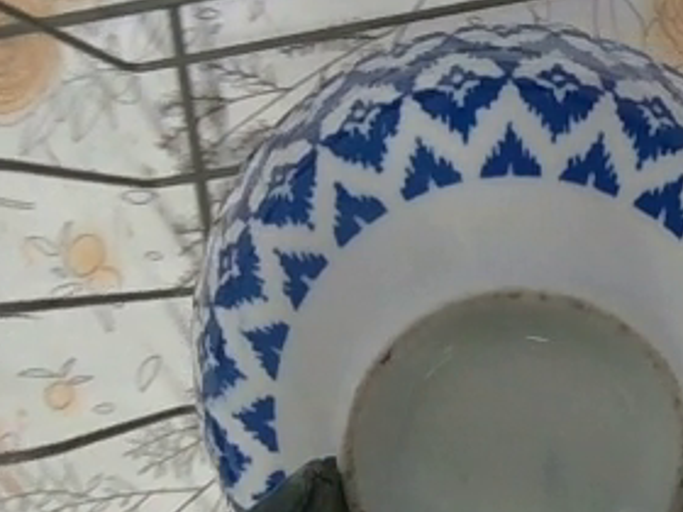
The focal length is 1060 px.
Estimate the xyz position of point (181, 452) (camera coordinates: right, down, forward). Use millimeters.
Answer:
(-45, 58, 316)

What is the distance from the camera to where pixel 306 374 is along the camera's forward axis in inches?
5.97

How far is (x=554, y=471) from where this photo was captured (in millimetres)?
138

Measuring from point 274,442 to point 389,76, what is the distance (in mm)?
57

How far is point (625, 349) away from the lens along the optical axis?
5.31 inches

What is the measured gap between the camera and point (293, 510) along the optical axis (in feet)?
0.390

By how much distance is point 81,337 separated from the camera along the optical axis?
1.068ft

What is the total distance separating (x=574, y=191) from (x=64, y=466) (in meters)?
0.229

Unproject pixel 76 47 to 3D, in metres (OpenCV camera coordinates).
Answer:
(-0.074, -0.059, 0.327)

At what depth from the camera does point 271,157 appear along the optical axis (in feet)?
0.546

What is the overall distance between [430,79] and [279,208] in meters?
0.029

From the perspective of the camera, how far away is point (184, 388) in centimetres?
31.5

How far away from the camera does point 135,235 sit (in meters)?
0.321

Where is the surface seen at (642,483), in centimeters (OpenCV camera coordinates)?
(4.1, 3.1, 13.7)

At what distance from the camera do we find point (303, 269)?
155mm
